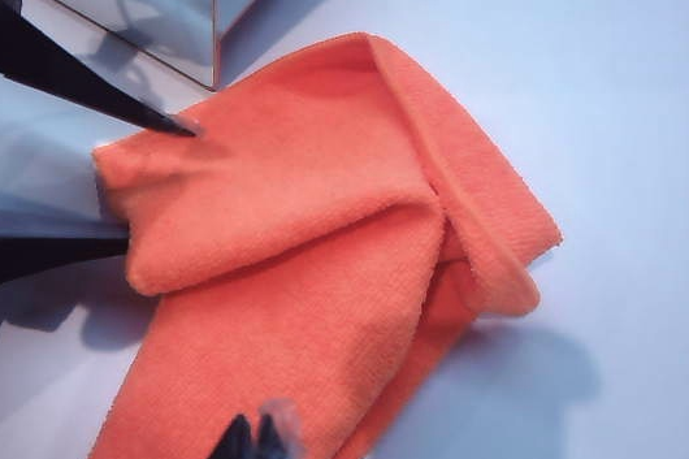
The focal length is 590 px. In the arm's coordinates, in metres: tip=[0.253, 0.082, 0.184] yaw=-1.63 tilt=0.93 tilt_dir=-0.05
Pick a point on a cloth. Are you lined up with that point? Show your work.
Cloth: pixel (317, 263)
Where the gripper would land, going straight down: (291, 429)
Error right in the picture ≈ 0.008 m
Error up in the picture ≈ 0.056 m
Picture right, in the arm's axes = (cos(yaw), sin(yaw)) = (cos(-1.63), sin(-1.63)) = (-0.059, -0.998)
Picture up, in the arm's axes = (-sin(yaw), cos(yaw)) = (0.998, -0.059)
Move = error right × picture right + error up × picture up = 0.008 × (-0.059, -0.998) + 0.056 × (0.998, -0.059) = (0.055, -0.011) m
Goal = tip + move = (0.253, 0.082) + (0.055, -0.011) = (0.308, 0.071) m
Length of the move = √(0.055² + (-0.011)²) = 0.056 m
Lined up (within 0.02 m)? 0.056 ≥ 0.02, so no
